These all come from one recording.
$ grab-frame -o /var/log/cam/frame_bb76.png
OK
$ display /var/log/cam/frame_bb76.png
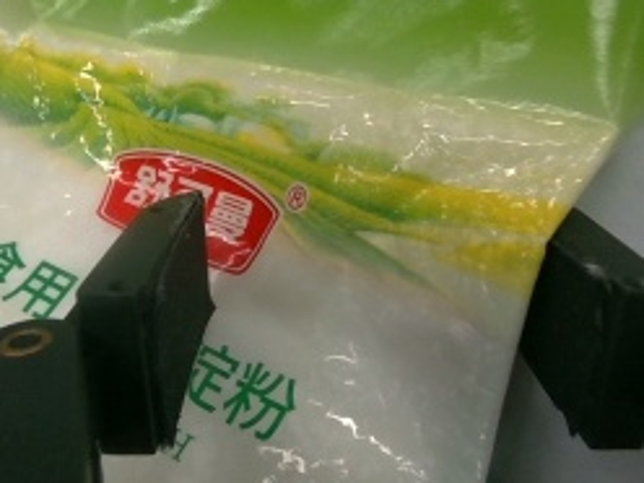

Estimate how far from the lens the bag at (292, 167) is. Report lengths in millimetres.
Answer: Maybe 98 millimetres.
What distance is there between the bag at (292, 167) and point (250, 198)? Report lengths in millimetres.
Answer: It comes to 9 millimetres.
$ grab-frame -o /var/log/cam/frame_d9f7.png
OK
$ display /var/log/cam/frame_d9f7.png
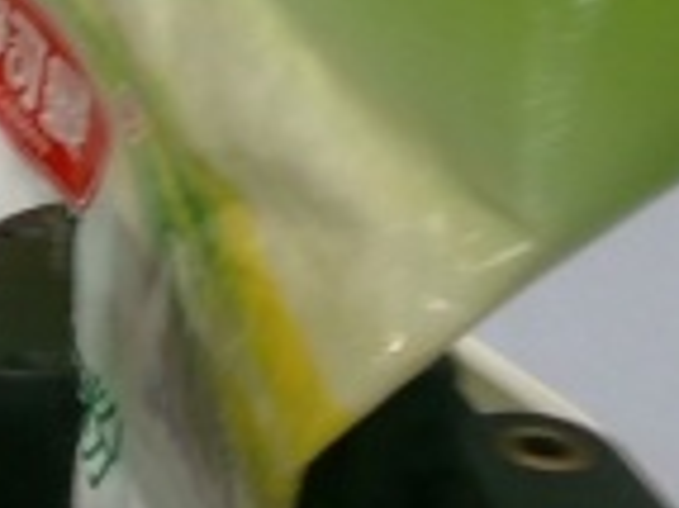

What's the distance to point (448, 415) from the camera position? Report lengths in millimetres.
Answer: I'd estimate 83 millimetres.
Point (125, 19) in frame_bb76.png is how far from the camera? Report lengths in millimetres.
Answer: It's about 129 millimetres away.
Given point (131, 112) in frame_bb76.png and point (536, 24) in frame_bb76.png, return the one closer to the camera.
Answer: Point (536, 24) in frame_bb76.png.
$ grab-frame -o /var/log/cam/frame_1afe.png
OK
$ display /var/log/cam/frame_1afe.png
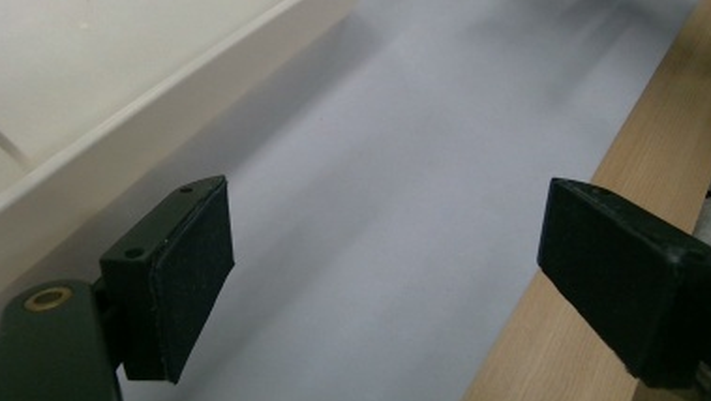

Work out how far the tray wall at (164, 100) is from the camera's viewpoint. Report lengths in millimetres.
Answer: I'd say 107 millimetres.
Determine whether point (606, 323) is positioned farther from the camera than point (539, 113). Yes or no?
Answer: No.
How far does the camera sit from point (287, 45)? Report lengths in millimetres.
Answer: Approximately 160 millimetres.
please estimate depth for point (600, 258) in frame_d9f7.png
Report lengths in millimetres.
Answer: Approximately 244 millimetres.
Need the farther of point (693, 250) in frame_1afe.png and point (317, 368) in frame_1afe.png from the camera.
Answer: Looks like point (317, 368) in frame_1afe.png.
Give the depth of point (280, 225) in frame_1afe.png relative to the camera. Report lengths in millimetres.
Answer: It's 154 millimetres away.
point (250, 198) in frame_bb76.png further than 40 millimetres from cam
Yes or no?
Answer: Yes.
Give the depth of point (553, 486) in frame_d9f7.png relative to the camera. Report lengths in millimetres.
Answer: It's about 74 millimetres away.
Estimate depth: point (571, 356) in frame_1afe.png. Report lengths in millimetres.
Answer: Looks like 191 millimetres.
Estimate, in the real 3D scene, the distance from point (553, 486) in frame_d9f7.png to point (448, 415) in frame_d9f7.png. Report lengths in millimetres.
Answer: I get 11 millimetres.
